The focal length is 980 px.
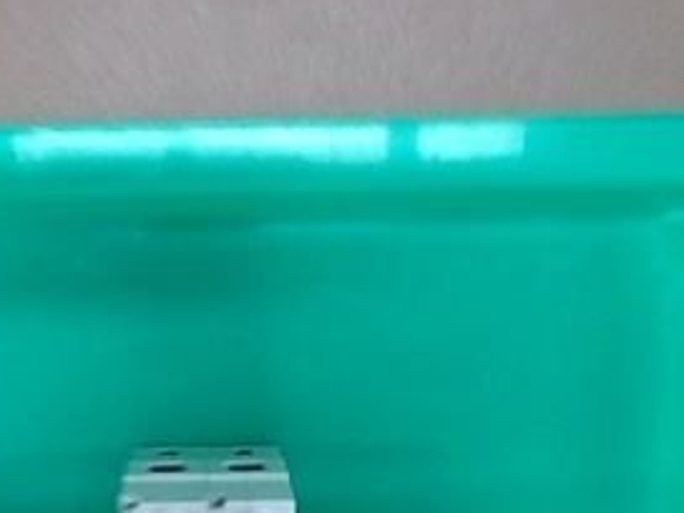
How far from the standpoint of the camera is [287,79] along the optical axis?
0.742ft

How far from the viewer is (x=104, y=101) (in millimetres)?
221

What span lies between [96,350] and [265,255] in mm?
46

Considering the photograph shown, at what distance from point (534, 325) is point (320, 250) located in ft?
0.181

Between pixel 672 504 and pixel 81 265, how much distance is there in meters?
0.158

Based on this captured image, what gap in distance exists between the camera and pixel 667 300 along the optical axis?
242mm

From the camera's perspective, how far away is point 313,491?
0.781 feet

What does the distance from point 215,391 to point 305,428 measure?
2.4 cm

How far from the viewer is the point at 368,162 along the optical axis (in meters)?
0.205

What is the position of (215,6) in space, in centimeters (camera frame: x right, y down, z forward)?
(-2.9, -5.6, 22.1)

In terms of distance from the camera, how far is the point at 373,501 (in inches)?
9.46

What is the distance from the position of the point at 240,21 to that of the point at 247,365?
0.080m

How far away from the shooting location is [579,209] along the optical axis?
0.233 metres

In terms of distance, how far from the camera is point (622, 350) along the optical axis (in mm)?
244

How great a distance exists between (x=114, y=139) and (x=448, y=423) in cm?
10.6

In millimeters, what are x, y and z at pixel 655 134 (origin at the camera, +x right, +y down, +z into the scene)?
(65, -25, 213)

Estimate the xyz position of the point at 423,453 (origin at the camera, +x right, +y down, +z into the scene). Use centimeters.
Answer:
(2.0, 4.9, 24.0)

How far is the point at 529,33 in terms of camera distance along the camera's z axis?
232 mm
